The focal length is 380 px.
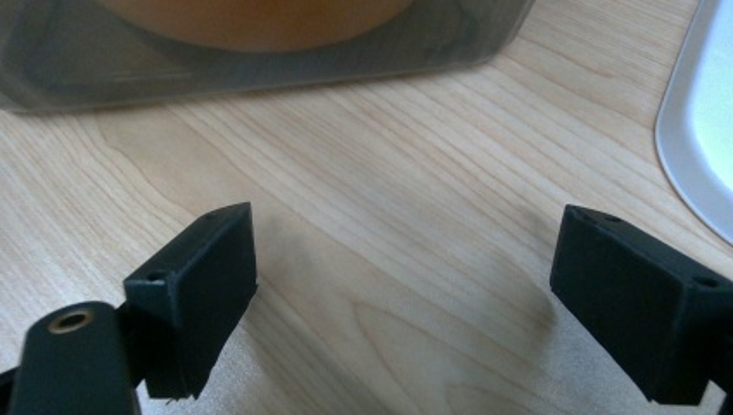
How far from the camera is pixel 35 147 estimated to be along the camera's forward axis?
12.4 cm

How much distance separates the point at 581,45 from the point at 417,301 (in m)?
0.126

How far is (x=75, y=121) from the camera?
129 millimetres

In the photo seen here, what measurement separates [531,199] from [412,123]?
4.6cm

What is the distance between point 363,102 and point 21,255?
114 millimetres

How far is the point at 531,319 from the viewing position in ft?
0.329

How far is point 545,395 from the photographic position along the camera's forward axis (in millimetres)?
92

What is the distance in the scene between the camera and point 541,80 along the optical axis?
5.55 inches

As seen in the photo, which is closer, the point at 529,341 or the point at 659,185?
the point at 529,341

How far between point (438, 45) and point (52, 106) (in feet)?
0.437

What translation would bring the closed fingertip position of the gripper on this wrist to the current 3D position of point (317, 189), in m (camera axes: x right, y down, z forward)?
(-0.024, -0.012, 0.005)

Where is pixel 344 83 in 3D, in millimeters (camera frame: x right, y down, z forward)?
(-8, -45, 138)

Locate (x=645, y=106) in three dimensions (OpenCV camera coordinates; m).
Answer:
(0.102, -0.037, 0.136)

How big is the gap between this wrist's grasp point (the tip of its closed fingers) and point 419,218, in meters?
0.008

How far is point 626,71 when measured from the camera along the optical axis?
14.4cm

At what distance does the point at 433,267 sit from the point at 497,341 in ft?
0.083

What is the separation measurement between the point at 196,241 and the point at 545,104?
4.89 inches

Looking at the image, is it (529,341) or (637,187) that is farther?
(637,187)

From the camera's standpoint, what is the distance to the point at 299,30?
0.117 metres

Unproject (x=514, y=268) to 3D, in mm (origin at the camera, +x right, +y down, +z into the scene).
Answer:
(42, 18, 106)

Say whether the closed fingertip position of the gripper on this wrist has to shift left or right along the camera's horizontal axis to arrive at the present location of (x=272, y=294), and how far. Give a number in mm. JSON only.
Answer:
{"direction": "left", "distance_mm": 34}

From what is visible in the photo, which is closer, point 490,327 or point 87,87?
point 490,327

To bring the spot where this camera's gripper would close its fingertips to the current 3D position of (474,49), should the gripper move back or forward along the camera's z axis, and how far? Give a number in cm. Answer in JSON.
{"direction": "forward", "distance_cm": 2.4}

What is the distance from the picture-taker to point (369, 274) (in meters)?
0.105

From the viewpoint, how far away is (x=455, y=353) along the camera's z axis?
0.096m
